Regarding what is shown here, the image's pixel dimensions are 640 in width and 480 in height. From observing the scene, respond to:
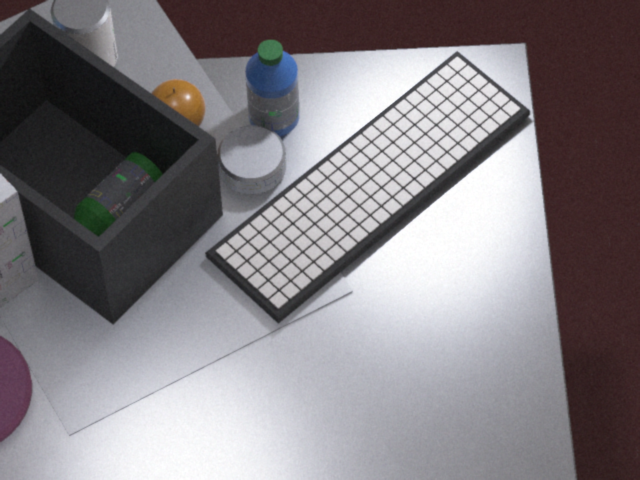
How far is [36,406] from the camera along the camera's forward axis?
8.800 ft

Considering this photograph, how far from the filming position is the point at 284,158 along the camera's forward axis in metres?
2.82

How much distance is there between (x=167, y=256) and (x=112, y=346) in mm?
128

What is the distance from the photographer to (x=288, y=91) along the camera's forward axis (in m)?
2.80

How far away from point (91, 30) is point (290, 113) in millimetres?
267

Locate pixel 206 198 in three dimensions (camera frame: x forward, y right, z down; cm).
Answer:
(274.4, -13.6, -5.0)

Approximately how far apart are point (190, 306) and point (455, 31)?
1129mm

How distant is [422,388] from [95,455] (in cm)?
39.0

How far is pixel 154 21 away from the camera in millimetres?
2969

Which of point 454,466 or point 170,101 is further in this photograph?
point 170,101

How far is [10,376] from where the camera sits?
8.803ft

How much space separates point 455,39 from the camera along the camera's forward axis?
146.29 inches

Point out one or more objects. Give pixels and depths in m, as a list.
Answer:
- can (251, 159): 2.813 m

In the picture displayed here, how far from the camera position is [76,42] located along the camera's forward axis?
2743 millimetres

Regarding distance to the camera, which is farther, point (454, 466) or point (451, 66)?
point (451, 66)

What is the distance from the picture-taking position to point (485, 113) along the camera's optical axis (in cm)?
286.8

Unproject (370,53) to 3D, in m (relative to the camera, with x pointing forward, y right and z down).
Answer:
(2.940, 0.065, -0.240)

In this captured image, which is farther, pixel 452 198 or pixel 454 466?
pixel 452 198
